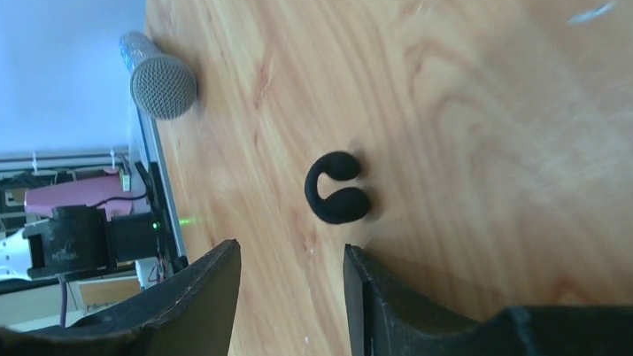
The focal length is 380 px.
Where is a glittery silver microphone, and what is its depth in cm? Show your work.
Pixel: (162, 78)
Edges: (134, 101), (168, 54)
Size in pixels = √((168 − 134)² + (101 − 54)²) = 58 px
True size ≈ 4.5 cm
Depth = focal length × true size / size in pixels = 380 × 4.5 / 58 = 29.5 cm
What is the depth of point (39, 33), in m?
0.54
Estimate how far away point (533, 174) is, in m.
0.09
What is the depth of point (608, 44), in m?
0.07
